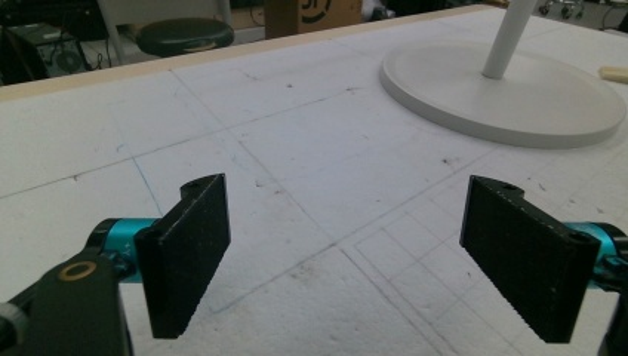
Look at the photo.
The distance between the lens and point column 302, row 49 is 37.0 cm.
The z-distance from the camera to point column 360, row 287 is 14.2 cm.
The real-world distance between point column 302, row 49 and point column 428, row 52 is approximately 14.0 cm.
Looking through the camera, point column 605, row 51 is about 41.8 cm away.
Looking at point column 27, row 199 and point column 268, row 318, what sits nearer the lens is point column 268, row 318.
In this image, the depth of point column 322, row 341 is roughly 12.3 cm.
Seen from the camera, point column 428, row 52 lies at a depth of 34.6 cm.
